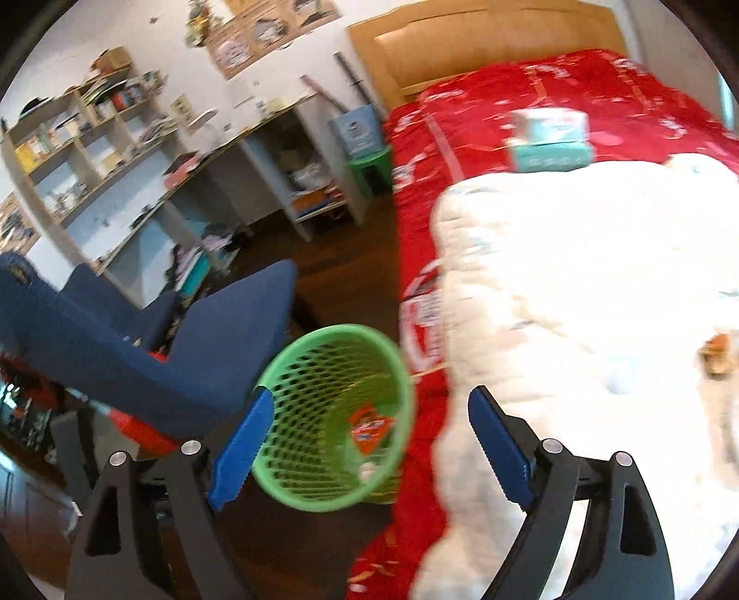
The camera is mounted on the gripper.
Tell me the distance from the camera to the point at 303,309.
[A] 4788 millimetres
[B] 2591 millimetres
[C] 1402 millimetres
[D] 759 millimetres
[D] 759 millimetres
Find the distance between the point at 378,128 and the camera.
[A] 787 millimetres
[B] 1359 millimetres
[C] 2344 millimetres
[B] 1359 millimetres
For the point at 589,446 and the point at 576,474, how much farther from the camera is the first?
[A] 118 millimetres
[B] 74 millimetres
[B] 74 millimetres
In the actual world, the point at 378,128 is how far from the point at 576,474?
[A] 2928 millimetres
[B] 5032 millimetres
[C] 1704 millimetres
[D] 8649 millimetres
[C] 1704 millimetres
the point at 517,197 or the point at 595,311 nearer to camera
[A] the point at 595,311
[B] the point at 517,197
[A] the point at 595,311
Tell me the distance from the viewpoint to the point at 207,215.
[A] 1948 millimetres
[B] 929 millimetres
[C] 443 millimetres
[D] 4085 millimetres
[A] 1948 millimetres
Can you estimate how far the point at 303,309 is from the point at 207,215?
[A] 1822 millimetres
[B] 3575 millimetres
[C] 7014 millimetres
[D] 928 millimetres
[A] 1822 millimetres
